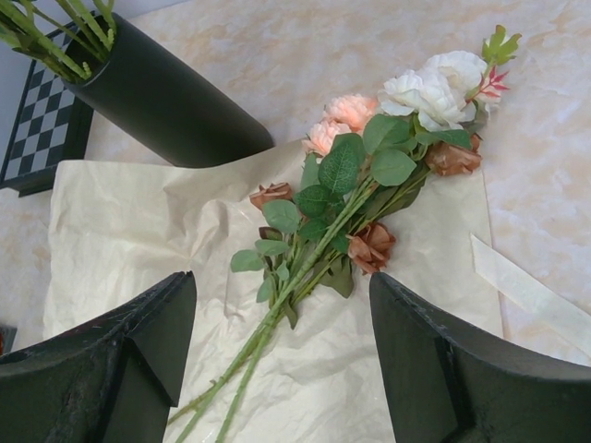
Is the pixel column number of the paper at (x=150, y=221) lower than that of the image's centre column? -> Yes.
Would shifting the gripper to the left, as the camera sees it, shrink its sideways misalignment with the brown rose at (x=372, y=242)? -> No.
Which image direction, right or left, takes a centred tool away from the bouquet? -> Left.
